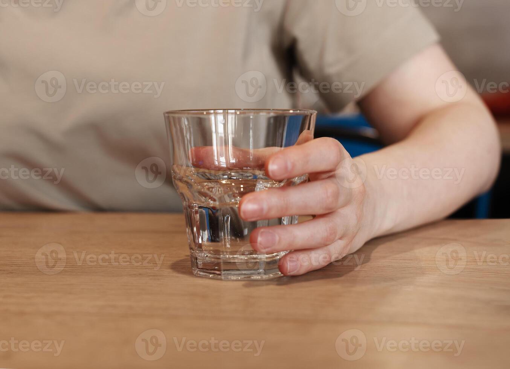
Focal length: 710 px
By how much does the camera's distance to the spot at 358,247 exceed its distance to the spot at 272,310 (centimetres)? 9.5
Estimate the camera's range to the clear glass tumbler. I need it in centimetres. 41.3
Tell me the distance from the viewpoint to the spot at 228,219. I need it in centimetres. 41.5
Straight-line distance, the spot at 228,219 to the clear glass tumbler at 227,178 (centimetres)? 2.4
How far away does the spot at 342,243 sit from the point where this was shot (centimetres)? 43.6
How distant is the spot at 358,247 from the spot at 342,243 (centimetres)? 3.1
